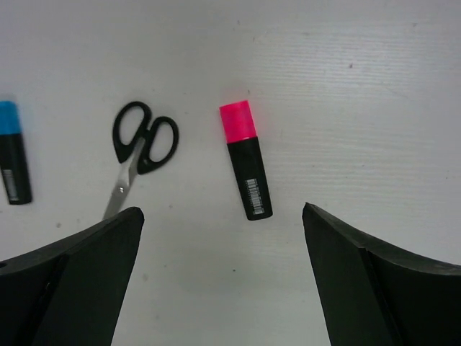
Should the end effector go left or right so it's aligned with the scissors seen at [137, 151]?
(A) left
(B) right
A

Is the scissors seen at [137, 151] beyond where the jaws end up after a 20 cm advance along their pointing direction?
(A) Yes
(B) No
B

